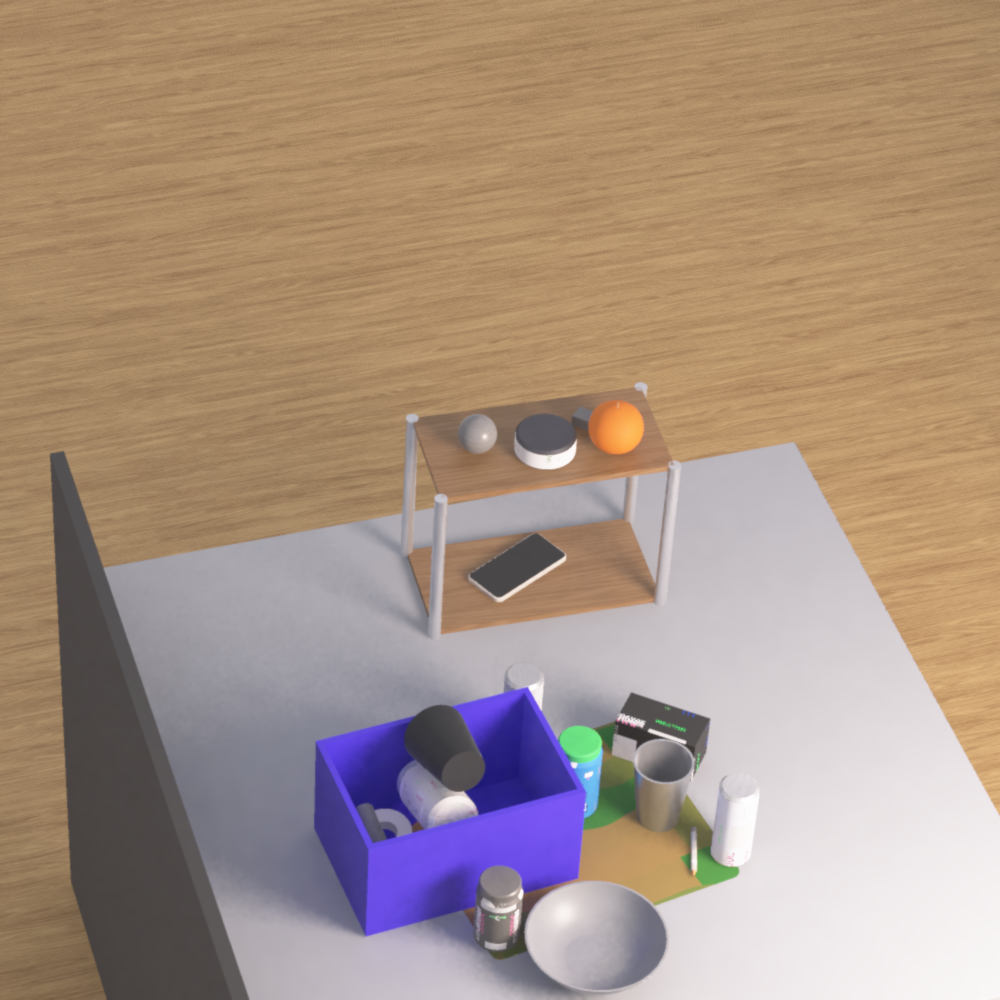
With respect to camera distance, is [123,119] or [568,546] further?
[123,119]

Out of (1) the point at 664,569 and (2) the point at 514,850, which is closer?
(2) the point at 514,850

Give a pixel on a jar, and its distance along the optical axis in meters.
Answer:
(498,909), 4.715 meters

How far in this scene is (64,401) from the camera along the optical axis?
653.1 cm

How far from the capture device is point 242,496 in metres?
6.37

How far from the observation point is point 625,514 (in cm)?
536.6

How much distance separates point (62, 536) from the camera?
5.13 metres

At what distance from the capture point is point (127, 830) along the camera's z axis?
16.469 feet

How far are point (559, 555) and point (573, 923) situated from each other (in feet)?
2.25

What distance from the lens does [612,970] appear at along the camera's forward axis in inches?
187.47

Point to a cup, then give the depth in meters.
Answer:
[445, 747], 4.762 meters

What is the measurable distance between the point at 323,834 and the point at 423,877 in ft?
0.63

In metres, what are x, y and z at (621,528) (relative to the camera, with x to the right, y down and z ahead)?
(0.177, 0.042, 5.364)

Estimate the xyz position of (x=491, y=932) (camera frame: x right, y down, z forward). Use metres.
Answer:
(-0.011, 0.558, 4.747)

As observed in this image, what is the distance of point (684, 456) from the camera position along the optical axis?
6503 mm

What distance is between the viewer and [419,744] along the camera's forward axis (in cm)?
479.7

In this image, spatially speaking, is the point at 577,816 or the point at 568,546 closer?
the point at 577,816

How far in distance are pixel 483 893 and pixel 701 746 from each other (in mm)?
451

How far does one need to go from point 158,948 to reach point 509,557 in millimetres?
789
